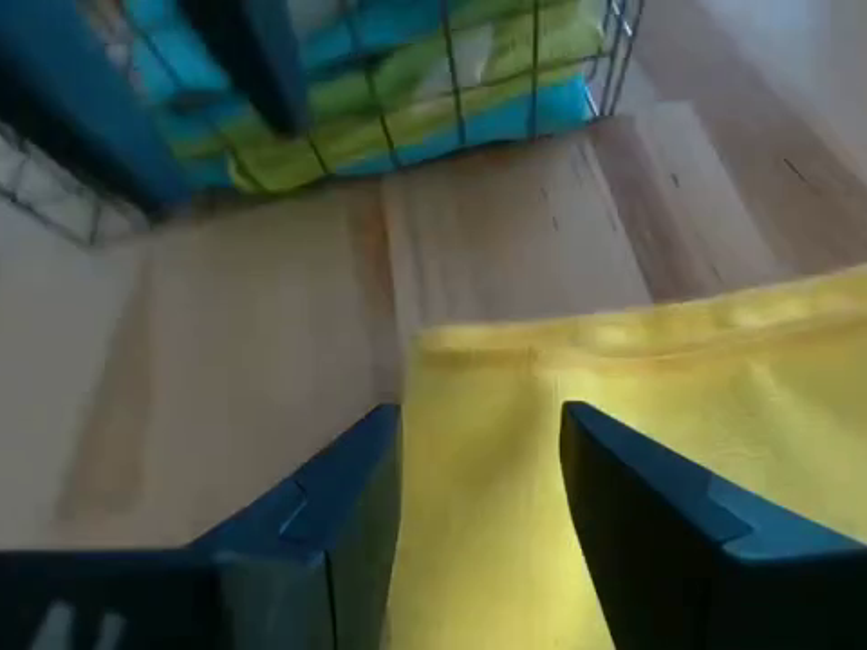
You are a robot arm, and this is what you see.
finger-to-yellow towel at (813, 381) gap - 116 mm.
